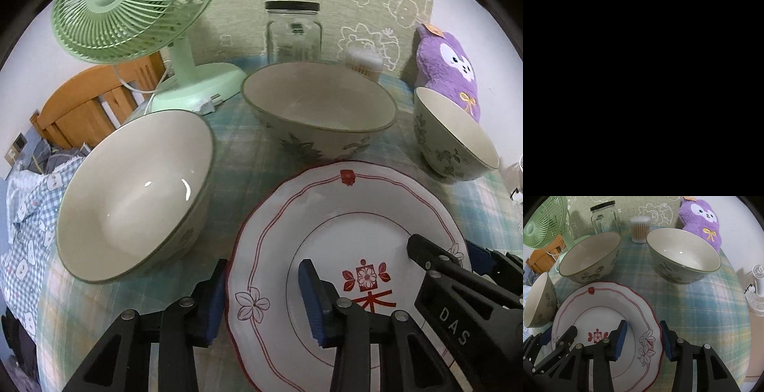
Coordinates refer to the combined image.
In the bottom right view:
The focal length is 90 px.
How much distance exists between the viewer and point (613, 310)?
13.2 cm

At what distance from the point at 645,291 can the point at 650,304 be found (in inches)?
0.98

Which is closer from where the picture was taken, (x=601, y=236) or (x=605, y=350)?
(x=605, y=350)

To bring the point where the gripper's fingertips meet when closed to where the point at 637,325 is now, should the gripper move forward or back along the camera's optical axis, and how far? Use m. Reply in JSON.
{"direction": "back", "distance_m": 0.018}

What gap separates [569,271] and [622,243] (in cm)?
17.5

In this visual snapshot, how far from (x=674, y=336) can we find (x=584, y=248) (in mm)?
224

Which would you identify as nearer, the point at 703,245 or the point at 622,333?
the point at 622,333

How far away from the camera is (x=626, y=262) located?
0.190m

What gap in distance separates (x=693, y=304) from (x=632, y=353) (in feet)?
0.394

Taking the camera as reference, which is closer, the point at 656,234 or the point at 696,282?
the point at 656,234

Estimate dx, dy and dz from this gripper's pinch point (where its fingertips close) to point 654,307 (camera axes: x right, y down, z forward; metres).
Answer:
(0.017, -0.024, 0.013)

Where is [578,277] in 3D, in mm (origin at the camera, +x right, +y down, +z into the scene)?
(-90, -30, 103)

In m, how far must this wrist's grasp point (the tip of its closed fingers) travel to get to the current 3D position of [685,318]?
0.065

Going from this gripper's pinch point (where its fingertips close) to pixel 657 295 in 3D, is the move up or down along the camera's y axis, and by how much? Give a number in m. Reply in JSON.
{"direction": "up", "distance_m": 0.043}

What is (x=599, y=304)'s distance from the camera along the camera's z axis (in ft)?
0.439

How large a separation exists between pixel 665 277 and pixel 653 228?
228 millimetres

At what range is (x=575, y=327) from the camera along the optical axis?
0.377 ft

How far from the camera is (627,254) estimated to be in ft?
0.667

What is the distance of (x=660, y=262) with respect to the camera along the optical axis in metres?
0.114

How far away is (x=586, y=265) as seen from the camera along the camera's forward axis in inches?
6.26

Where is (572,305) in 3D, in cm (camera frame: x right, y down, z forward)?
(-11.6, 1.1, 12.2)

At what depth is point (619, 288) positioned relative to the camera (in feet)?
0.417

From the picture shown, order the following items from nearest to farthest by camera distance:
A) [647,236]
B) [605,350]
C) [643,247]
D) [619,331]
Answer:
1. [605,350]
2. [619,331]
3. [647,236]
4. [643,247]

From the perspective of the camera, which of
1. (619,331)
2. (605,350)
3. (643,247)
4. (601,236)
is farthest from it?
(643,247)

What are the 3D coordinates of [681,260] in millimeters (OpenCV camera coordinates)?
(73, -74, 156)

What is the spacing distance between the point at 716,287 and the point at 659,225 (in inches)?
11.64

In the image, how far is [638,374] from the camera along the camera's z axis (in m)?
0.081
